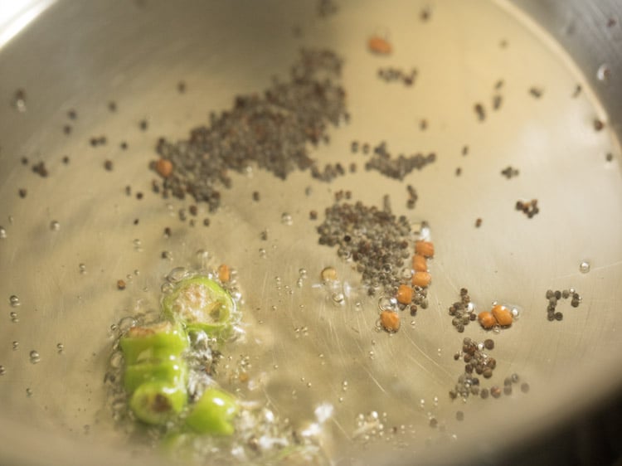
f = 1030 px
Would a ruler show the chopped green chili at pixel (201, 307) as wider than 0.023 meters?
no
